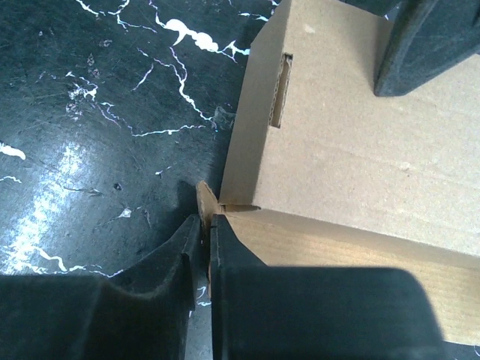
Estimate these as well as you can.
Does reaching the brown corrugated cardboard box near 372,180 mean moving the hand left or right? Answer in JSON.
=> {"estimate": "right"}
